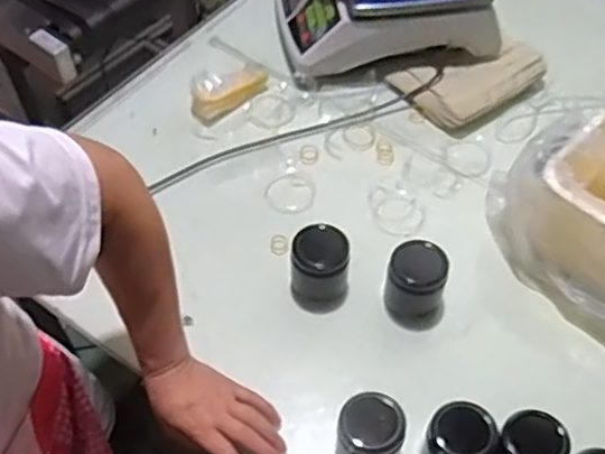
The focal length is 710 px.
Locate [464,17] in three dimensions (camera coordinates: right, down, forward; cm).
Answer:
(22.1, -27.8, 101.8)

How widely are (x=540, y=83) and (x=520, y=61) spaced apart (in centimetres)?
4.6

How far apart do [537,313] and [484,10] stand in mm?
432

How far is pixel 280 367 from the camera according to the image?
2.632 ft

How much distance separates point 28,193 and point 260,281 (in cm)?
39.5

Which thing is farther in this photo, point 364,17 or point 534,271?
point 364,17

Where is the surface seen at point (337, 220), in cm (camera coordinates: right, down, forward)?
(4.6, -0.5, 92.6)

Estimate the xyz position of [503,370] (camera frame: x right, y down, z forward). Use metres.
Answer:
(0.227, 0.162, 0.784)

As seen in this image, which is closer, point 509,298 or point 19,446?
point 19,446

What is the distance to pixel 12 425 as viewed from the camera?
639mm

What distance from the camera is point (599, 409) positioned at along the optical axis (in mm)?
752

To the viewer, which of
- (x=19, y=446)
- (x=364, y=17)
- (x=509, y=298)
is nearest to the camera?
(x=19, y=446)

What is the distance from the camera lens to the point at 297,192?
94.7cm

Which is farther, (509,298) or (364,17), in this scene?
(364,17)

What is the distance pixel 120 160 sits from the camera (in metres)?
0.630

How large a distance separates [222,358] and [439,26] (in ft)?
1.800

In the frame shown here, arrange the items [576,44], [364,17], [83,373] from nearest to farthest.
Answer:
[83,373]
[364,17]
[576,44]

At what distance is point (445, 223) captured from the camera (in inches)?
36.25

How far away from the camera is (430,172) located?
973mm

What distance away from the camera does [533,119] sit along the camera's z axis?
1.027 m

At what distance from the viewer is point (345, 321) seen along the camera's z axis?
0.835 meters

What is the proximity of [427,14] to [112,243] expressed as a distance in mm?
598

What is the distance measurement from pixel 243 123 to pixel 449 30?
311 mm
